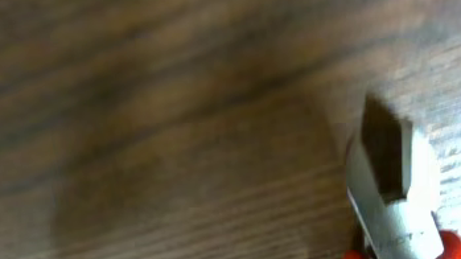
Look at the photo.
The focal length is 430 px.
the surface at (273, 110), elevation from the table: 0.0 inches
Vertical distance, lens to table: 3.4 inches
